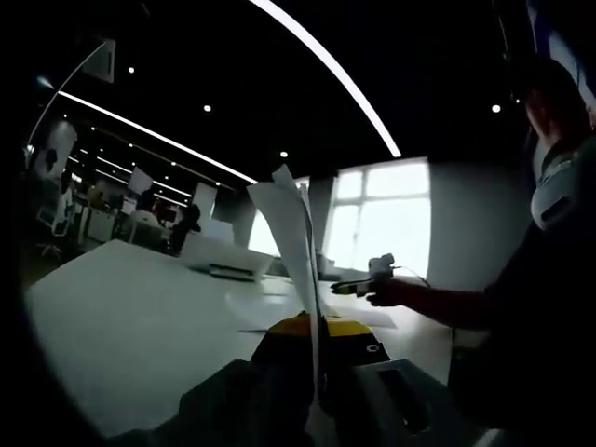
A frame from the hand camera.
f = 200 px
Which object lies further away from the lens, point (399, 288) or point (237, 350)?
Point (399, 288)
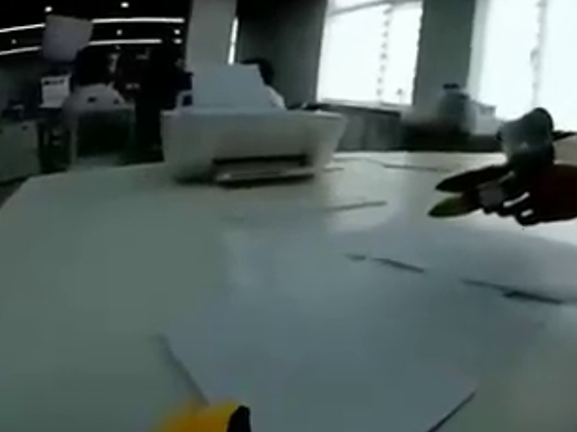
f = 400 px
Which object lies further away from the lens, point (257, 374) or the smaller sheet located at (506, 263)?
The smaller sheet located at (506, 263)
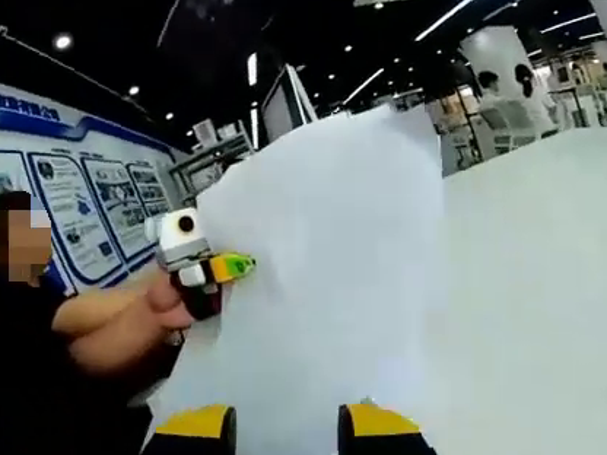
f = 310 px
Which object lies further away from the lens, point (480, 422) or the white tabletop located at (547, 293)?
The white tabletop located at (547, 293)
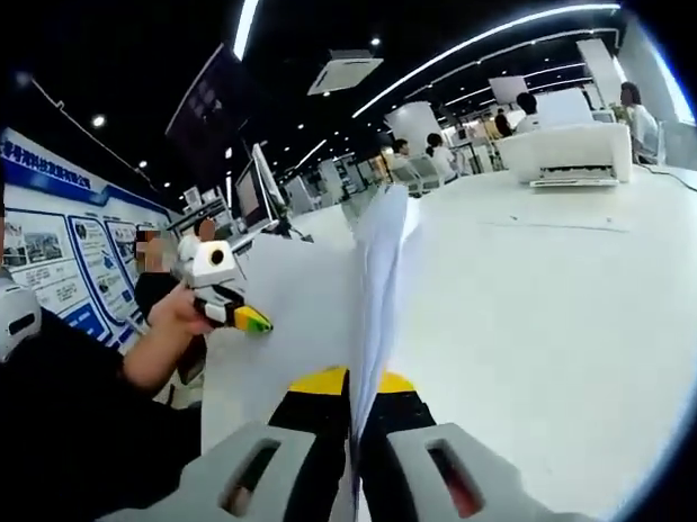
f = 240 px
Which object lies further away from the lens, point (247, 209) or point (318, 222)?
Point (318, 222)
